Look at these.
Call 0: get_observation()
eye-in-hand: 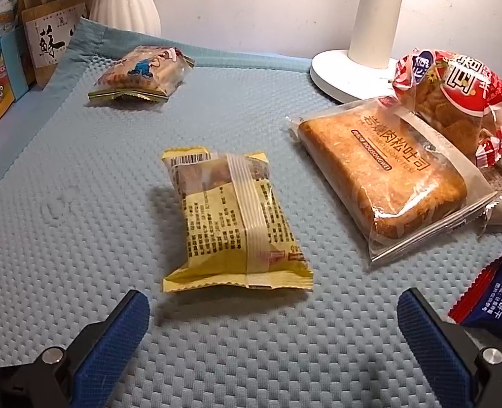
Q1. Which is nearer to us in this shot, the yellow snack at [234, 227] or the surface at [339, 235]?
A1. the yellow snack at [234, 227]

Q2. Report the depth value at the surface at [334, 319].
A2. about 0.130 m

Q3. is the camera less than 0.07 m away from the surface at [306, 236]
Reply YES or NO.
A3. NO

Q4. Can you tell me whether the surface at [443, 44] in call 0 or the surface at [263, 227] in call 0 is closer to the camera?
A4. the surface at [263, 227] in call 0

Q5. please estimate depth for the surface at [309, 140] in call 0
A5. about 0.202 m

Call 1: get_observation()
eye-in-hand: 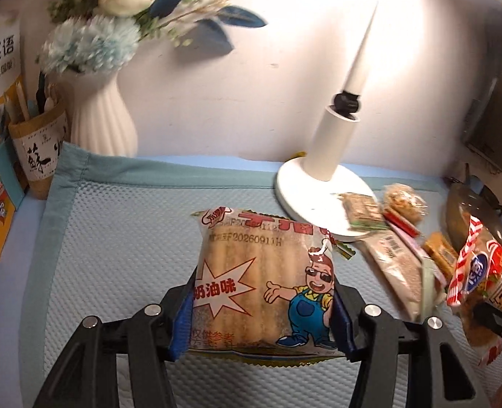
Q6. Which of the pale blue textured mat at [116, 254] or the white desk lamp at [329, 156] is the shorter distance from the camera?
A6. the pale blue textured mat

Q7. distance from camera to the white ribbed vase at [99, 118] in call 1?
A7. about 0.191 m

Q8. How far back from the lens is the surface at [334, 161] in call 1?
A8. about 0.293 m

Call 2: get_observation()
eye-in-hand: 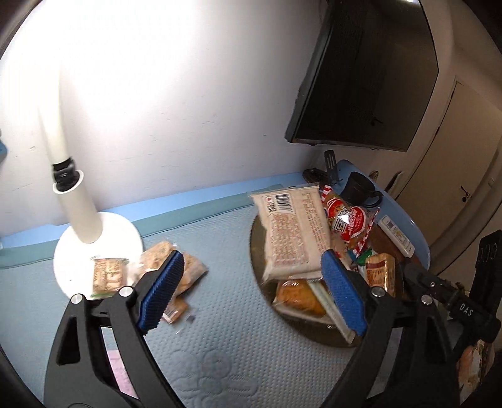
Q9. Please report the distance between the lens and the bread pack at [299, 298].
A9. about 0.193 m

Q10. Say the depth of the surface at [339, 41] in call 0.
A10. about 0.365 m

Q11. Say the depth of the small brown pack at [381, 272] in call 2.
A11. about 0.206 m

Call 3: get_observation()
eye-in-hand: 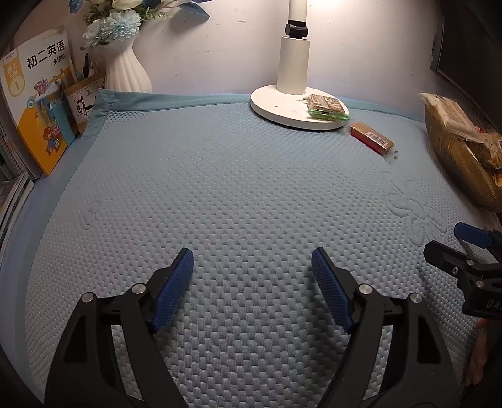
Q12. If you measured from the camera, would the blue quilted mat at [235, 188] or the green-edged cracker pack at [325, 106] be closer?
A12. the blue quilted mat

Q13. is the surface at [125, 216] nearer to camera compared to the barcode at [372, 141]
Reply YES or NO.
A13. YES

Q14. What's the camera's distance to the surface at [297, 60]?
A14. about 0.235 m

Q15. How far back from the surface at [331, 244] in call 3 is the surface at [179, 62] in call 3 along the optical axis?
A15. about 0.154 m

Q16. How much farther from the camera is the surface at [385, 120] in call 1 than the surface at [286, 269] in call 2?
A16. 0.163 m

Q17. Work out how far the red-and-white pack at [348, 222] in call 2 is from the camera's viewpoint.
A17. about 0.264 m

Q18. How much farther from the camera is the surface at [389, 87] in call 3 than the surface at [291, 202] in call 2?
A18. 0.082 m

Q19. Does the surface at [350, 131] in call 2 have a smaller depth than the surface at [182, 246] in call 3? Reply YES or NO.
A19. NO

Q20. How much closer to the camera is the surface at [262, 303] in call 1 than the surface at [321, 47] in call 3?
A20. 0.197 m

